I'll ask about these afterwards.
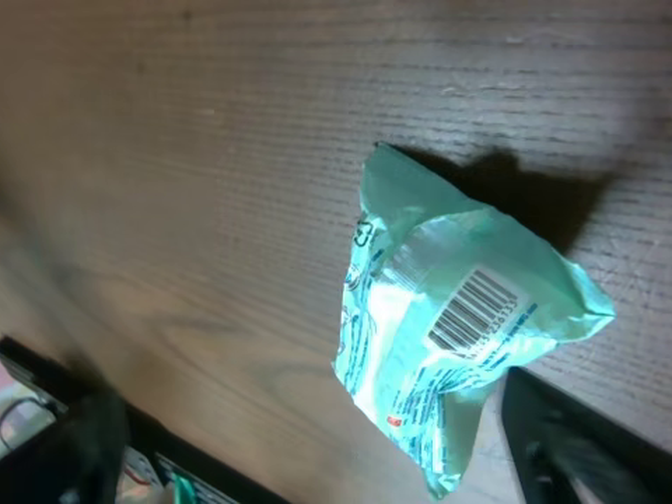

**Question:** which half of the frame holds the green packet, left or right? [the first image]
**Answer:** Right

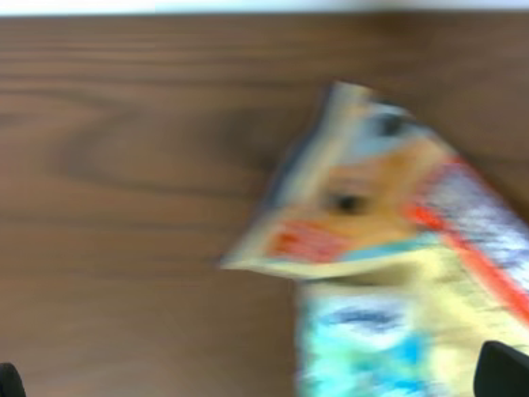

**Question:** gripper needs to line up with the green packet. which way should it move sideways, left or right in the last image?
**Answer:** Right

